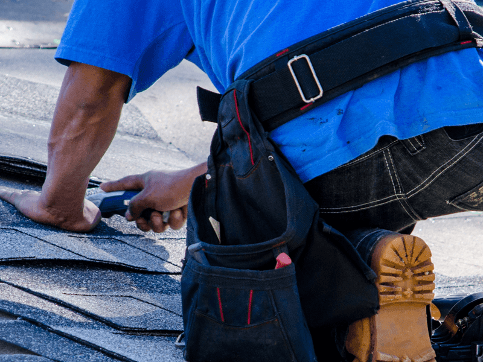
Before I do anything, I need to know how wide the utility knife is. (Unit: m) 0.041 meters
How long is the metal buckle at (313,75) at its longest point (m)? 0.056 meters
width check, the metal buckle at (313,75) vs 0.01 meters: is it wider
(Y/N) Y
